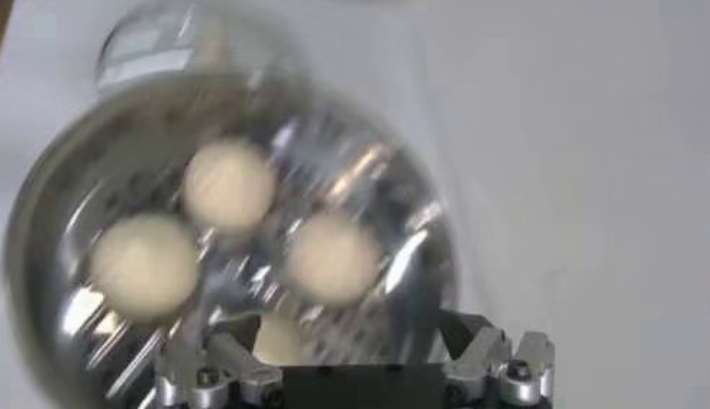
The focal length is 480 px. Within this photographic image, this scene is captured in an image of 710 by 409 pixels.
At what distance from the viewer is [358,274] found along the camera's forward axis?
1.217 feet

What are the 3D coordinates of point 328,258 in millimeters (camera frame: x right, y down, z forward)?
(-21, 43, 372)

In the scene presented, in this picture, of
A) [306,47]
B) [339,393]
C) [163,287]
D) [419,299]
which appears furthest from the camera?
[306,47]

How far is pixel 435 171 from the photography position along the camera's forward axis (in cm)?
70.1

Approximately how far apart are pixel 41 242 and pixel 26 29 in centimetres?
44.8

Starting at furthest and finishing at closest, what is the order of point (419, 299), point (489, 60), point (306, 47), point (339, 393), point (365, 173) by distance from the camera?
point (306, 47), point (489, 60), point (365, 173), point (419, 299), point (339, 393)

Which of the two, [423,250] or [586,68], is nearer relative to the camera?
[423,250]

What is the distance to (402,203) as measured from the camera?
0.391 m

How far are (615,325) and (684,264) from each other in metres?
0.095

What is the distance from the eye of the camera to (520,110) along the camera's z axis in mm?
600

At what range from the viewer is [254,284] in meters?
0.378

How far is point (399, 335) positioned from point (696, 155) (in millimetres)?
265

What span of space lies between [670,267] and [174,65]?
0.628 m

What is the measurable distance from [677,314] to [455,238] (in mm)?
296

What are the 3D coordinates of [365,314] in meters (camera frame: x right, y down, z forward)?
(0.008, 0.087, 0.379)

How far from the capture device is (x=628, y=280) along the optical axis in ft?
1.409

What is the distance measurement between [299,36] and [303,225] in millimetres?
480

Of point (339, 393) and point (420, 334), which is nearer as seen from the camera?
point (339, 393)

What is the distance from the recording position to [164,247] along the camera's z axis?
1.086ft

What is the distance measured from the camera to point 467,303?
0.597m

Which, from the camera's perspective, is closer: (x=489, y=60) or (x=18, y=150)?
(x=18, y=150)

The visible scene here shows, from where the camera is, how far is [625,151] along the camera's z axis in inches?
17.30

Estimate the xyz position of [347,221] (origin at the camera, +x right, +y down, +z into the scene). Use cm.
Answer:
(-0.7, 1.4, 39.0)
